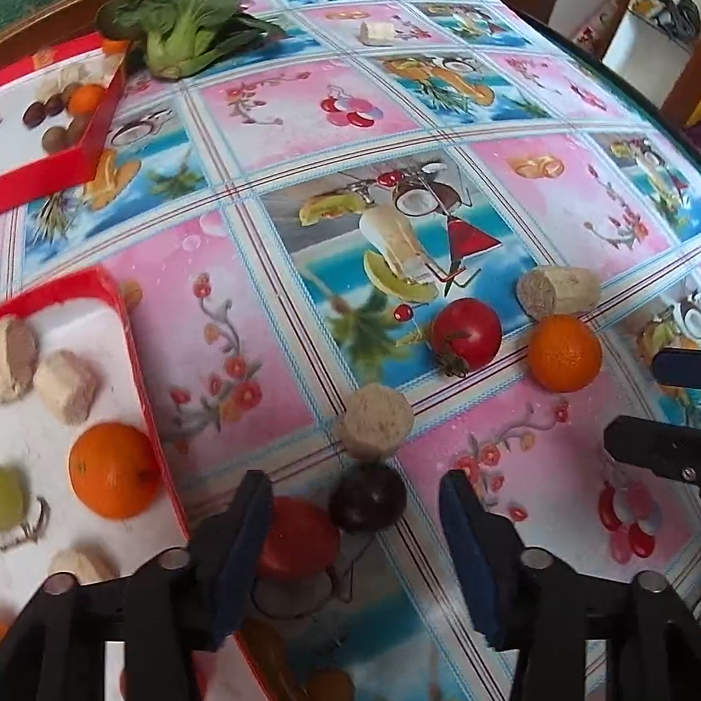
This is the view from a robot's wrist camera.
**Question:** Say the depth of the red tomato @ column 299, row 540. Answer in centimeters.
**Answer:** 12.5

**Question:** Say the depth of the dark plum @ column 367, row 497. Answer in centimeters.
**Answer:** 13.1

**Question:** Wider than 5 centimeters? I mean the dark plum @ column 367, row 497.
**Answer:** No

